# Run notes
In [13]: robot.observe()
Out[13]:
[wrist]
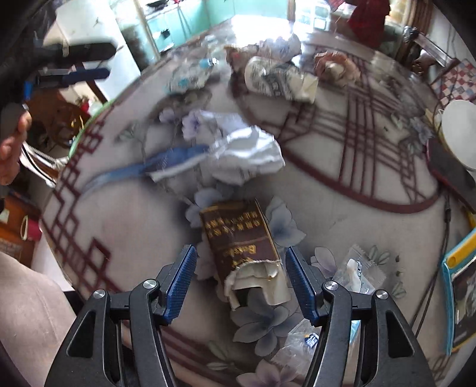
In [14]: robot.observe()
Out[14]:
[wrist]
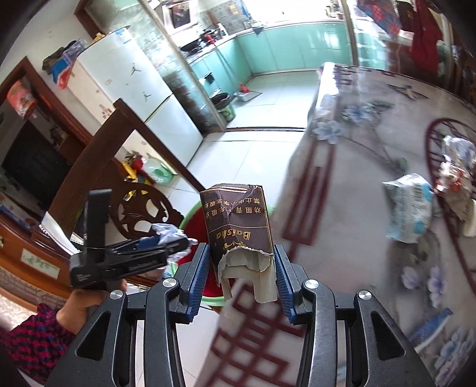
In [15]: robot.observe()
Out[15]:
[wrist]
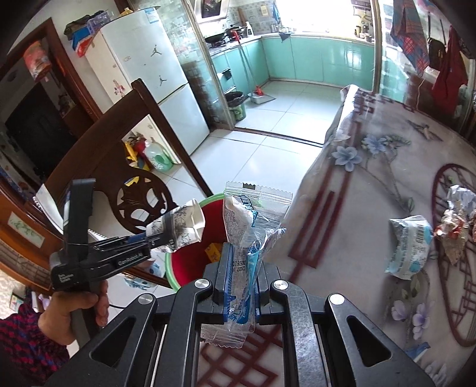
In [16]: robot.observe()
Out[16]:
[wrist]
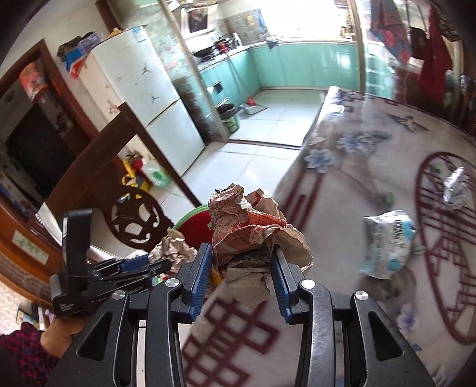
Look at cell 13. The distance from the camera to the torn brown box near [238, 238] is 15.2 cm.
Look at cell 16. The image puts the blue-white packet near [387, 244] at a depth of 16.8 cm.
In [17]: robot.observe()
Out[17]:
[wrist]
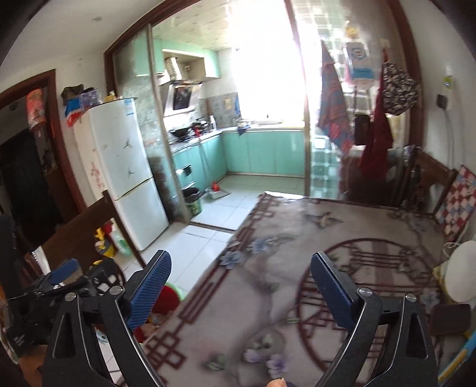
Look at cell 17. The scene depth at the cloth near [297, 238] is 51.8 cm.
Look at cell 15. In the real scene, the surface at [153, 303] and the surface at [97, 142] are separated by 41.8 cm, point to point.
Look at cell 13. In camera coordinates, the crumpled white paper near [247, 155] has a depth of 14.1 cm.
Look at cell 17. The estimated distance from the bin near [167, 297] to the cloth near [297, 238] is 48.0 cm.
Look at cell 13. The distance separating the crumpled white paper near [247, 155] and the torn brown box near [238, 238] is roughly 6.9 cm.
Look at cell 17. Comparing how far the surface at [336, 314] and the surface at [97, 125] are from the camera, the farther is the surface at [97, 125].
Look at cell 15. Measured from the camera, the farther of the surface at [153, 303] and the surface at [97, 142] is the surface at [97, 142].
